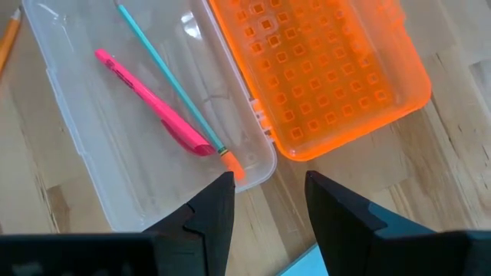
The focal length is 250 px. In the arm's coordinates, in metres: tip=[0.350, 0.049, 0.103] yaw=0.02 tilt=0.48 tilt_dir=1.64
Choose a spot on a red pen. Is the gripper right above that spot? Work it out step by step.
Red pen: pixel (153, 103)
Going straight down, the gripper lands at: (265, 174)
Offset right in the picture ~ -0.097 m
Offset up in the picture ~ 0.061 m
Picture right, in the arm's axes = (cos(yaw), sin(yaw)) = (cos(0.02), sin(0.02)) = (1.000, 0.020)
Picture up, in the arm's axes = (-sin(yaw), cos(yaw)) = (-0.020, 1.000)
Move = offset right * picture right + offset up * picture up = -0.097 * (1.000, 0.020) + 0.061 * (-0.020, 1.000) = (-0.098, 0.059) m
Goal = tip + move = (0.350, 0.049) + (-0.098, 0.059) = (0.252, 0.108) m
Length of the move = sqrt((-0.098)**2 + 0.059**2) = 0.114 m
Lined up (within 0.02 m)? 0.114 >= 0.02, so no
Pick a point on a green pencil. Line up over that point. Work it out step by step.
Green pencil: pixel (173, 84)
Going straight down, the gripper lands at: (265, 174)
Offset right in the picture ~ -0.081 m
Offset up in the picture ~ 0.079 m
Picture right, in the arm's axes = (cos(yaw), sin(yaw)) = (cos(0.02), sin(0.02)) = (1.000, 0.020)
Picture up, in the arm's axes = (-sin(yaw), cos(yaw)) = (-0.020, 1.000)
Move = offset right * picture right + offset up * picture up = -0.081 * (1.000, 0.020) + 0.079 * (-0.020, 1.000) = (-0.083, 0.077) m
Goal = tip + move = (0.350, 0.049) + (-0.083, 0.077) = (0.267, 0.126) m
Length of the move = sqrt((-0.083)**2 + 0.077**2) = 0.113 m
Lined up before the move (within 0.02 m)? 0.113 >= 0.02, so no
